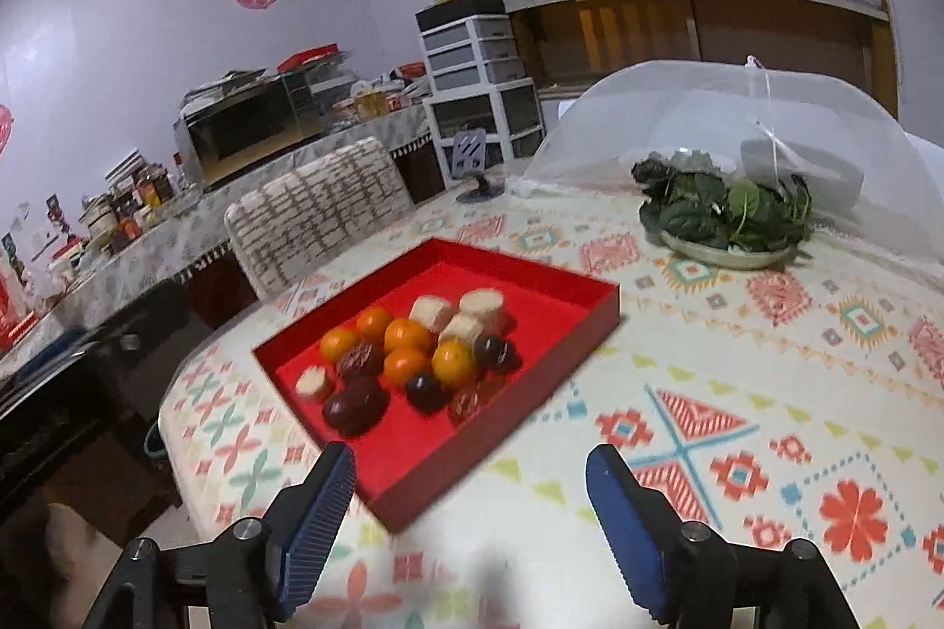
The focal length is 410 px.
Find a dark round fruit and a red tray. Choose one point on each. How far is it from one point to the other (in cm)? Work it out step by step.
Dark round fruit: at (426, 393), depth ≈ 26.5 cm
Red tray: at (396, 483), depth ≈ 19.3 cm
Gap across the image ≈ 3.8 cm
Depth gap = 26.5 - 19.3 = 7.2 cm
Total distance = √(gap across the image² + depth gap²) = √(3.8² + 7.2²) = 8.1 cm
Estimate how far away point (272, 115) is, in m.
1.142
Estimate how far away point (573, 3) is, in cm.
119.0
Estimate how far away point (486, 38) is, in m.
1.226
